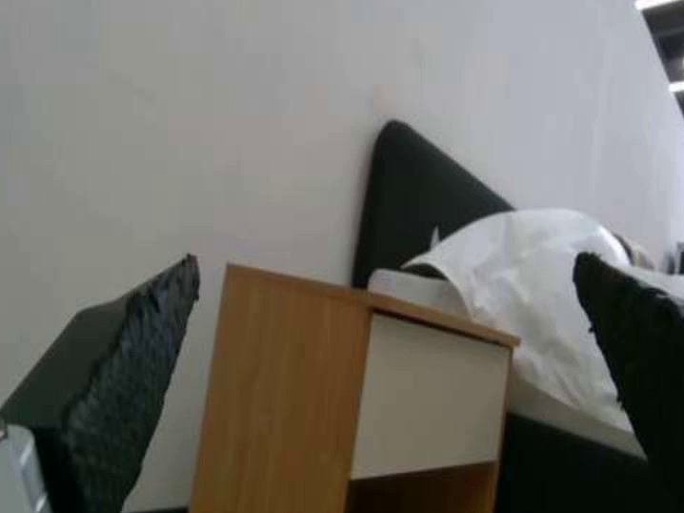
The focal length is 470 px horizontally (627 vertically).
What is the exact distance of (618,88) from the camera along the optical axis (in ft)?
8.022

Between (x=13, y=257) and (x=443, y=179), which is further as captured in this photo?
(x=443, y=179)

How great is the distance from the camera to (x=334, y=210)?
1170 millimetres

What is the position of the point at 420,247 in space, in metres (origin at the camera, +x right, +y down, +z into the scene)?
(0.225, -0.019, 1.312)

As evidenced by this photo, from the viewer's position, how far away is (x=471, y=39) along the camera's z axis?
1.516 meters

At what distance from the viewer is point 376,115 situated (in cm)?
124.7

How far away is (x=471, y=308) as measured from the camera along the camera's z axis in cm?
85.5

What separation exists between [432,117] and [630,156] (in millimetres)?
1846

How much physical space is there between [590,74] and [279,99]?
5.830 feet

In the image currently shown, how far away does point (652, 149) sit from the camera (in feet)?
9.480

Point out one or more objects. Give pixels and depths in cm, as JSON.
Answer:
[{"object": "bed", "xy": [552, 276], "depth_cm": 86.9}]

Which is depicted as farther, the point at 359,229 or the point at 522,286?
the point at 359,229

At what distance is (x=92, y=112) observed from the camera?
2.586 feet

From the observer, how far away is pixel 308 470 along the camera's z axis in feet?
1.821

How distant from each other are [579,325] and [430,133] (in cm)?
73.5

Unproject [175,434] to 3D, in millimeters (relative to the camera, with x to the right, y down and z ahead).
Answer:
(-332, 268, 928)

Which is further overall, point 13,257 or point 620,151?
point 620,151

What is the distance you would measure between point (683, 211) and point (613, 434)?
11.934 ft
